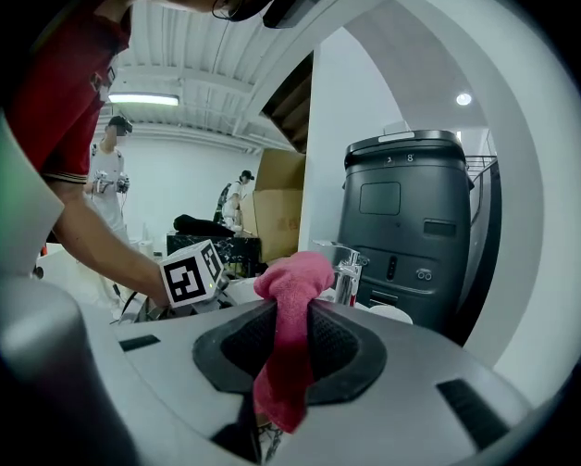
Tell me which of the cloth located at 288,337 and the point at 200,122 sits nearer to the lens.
The cloth located at 288,337
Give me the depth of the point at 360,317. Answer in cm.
6.8 cm
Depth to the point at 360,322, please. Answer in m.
0.063 m
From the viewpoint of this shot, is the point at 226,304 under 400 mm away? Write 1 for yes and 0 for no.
1
